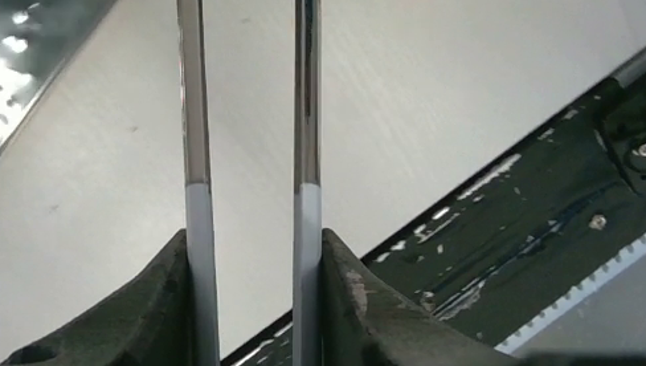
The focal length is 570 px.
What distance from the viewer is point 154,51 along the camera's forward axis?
0.972 ft

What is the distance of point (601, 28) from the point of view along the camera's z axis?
0.365 metres

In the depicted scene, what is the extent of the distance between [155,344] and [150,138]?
0.247 metres

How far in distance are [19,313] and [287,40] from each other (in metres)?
0.222

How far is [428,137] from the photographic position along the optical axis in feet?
1.168

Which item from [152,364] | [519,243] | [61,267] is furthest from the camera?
[519,243]

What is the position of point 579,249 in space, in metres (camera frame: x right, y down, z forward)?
(0.172, 0.045, 0.409)

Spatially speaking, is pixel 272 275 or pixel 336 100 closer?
pixel 336 100

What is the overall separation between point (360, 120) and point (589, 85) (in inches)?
5.95

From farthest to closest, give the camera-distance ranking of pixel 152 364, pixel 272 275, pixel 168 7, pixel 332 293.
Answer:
pixel 272 275 → pixel 168 7 → pixel 332 293 → pixel 152 364

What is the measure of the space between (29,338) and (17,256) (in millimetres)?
54

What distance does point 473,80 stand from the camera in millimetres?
352

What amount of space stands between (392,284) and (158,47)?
0.686ft

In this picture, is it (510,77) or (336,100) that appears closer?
(336,100)

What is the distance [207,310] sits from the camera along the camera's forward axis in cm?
12.2

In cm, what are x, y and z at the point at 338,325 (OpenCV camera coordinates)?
(0.2, 2.3, 9.6)

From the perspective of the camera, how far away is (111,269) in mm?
328

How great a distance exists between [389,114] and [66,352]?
0.289 meters

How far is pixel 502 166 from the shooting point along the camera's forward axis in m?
0.376

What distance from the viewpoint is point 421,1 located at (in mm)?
329

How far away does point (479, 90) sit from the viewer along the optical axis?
356 mm

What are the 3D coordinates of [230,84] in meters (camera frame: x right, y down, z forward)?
(-0.052, -0.055, 0.313)

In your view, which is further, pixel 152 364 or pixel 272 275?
pixel 272 275
